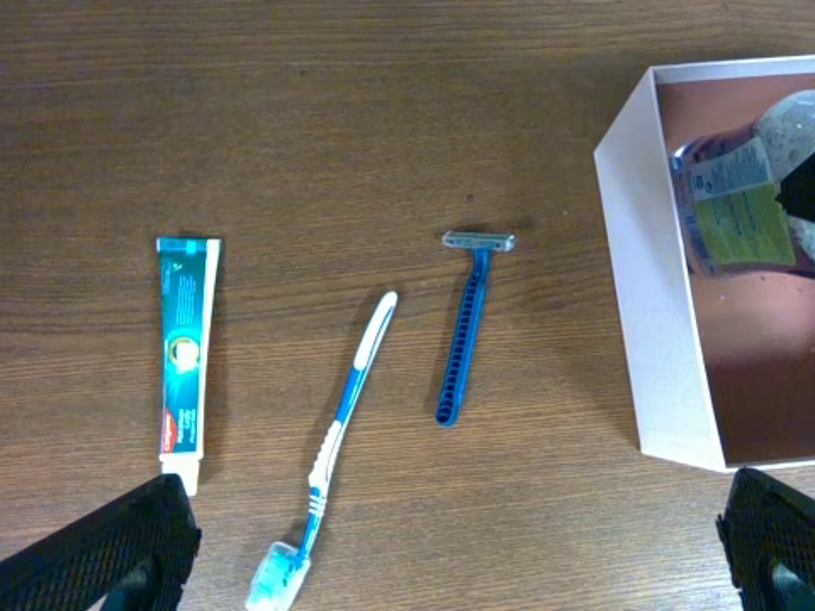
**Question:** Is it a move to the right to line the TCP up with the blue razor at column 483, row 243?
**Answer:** yes

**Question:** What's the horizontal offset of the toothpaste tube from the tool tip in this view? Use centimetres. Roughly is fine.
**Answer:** 16 centimetres left

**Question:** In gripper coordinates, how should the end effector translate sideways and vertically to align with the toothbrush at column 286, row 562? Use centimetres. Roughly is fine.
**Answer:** 9 centimetres left and 18 centimetres down

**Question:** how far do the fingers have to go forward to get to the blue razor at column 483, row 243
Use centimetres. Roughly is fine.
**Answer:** 24 centimetres

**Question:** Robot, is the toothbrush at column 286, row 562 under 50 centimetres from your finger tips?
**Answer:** yes

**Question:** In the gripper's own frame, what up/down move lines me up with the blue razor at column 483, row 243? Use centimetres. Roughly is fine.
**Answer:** 4 centimetres down

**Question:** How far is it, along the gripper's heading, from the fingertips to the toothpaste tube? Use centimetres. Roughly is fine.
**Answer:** 23 centimetres

